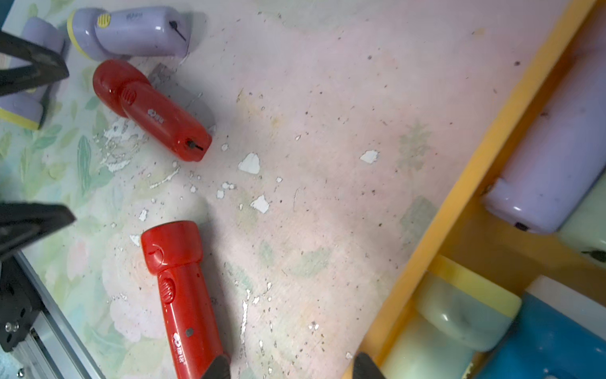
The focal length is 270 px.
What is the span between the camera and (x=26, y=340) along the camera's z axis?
0.282 meters

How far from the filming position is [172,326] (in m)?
0.189

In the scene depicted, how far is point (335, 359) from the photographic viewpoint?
7.50 inches

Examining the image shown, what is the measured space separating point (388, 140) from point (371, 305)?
4.50 inches

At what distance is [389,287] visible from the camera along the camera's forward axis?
191 mm

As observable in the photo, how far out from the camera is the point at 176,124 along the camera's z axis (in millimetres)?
224

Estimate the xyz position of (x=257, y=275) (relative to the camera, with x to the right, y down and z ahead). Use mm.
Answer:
(-39, 68, 219)

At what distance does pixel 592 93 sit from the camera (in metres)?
0.148

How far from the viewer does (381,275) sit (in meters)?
0.194

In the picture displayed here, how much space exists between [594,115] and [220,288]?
256 millimetres

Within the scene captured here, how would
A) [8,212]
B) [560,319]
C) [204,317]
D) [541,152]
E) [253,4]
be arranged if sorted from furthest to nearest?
[253,4] > [204,317] > [541,152] > [560,319] > [8,212]

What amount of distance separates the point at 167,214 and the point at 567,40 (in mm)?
286

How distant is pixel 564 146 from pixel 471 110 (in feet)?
0.209

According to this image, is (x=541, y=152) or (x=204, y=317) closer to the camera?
(x=541, y=152)

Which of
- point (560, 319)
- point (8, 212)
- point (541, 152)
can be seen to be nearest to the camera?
point (8, 212)

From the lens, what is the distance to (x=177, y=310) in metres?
0.191

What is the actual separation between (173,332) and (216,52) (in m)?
0.242

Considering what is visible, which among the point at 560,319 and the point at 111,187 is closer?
the point at 560,319

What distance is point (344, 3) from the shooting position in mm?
244

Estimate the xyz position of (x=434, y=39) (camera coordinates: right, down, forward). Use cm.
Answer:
(9.6, -10.3, 21.7)

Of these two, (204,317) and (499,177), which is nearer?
(499,177)

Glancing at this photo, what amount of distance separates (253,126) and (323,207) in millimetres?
95

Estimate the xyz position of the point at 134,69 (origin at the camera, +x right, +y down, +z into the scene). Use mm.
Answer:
(-162, -106, 254)
